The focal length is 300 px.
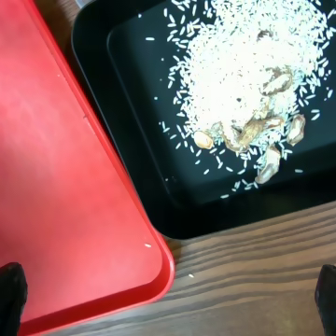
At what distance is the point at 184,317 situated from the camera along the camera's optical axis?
0.319m

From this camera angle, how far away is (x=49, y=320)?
13.88 inches

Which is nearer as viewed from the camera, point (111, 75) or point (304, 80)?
point (304, 80)

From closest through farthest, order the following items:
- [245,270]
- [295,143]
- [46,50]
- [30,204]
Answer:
[295,143]
[46,50]
[245,270]
[30,204]

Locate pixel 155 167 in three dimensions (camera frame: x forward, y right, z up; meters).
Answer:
(0.267, -0.011, 0.000)

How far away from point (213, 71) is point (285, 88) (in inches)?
2.15

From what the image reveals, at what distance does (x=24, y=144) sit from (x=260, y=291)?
0.878ft

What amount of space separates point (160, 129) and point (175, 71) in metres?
0.049

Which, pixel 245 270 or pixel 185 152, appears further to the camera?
pixel 245 270

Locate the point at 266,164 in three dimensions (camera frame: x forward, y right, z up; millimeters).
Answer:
(246, 80, 3)

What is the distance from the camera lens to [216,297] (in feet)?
0.991

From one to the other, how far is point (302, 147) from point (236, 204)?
71 millimetres

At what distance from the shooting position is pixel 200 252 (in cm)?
29.0

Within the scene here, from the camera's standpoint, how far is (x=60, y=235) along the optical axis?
1.035ft

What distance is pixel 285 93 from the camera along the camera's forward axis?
226mm

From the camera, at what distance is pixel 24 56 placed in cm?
26.3

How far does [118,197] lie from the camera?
288 mm

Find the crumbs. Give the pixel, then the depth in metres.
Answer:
[248,65], 0.222 metres
